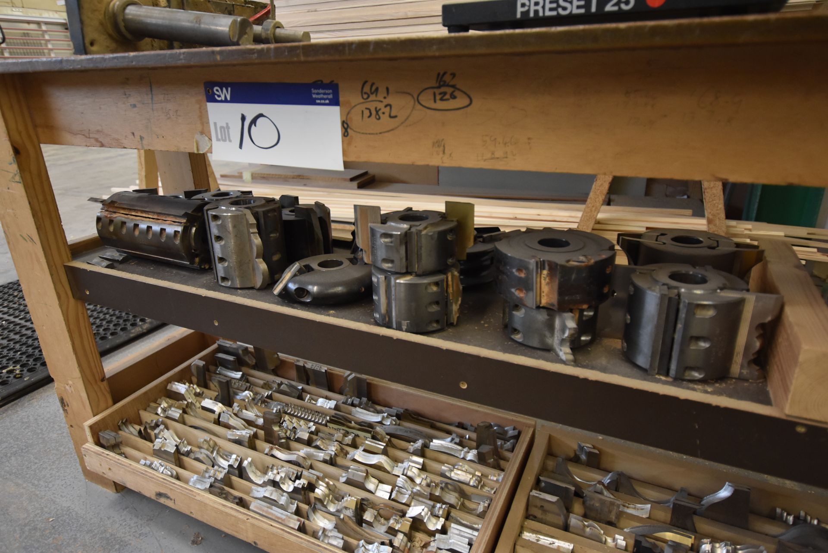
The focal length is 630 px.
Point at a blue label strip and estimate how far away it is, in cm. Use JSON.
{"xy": [272, 93], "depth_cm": 96.2}
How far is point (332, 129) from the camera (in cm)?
94.0
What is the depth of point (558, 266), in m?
0.890
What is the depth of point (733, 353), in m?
0.860
